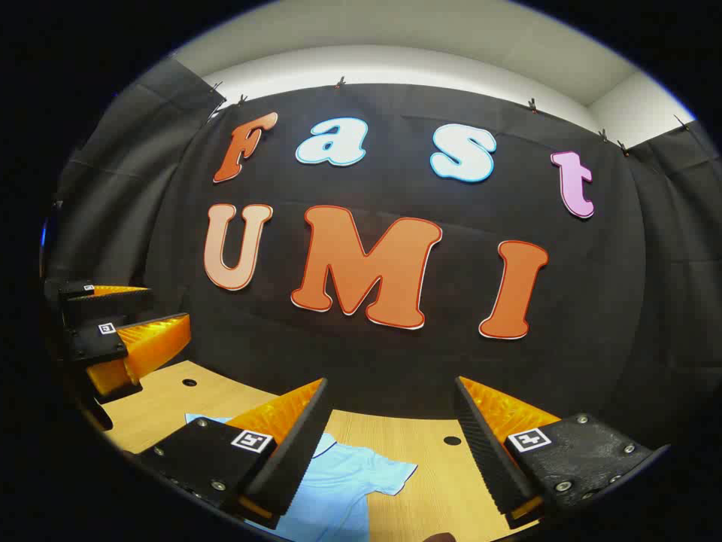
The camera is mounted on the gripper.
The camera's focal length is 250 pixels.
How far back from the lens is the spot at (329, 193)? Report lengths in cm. The camera is 64.3 centimeters from the spot at (329, 193).
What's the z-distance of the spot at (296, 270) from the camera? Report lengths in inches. It's 24.7 inches away.
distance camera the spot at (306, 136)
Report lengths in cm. 70.1 centimeters or so.
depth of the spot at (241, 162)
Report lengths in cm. Close to 73.9 centimeters.
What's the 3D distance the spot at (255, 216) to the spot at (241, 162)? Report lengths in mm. About 307 millimeters apart.
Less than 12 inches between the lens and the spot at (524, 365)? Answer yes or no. No.
